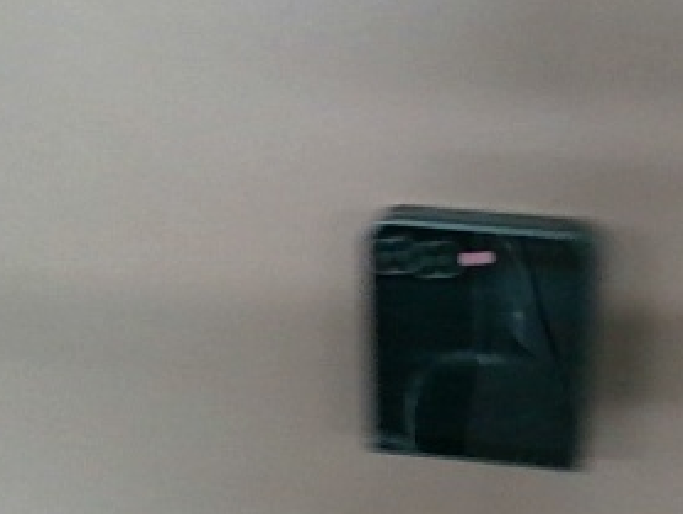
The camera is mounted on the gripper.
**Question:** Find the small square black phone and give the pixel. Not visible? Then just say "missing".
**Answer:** (480,338)

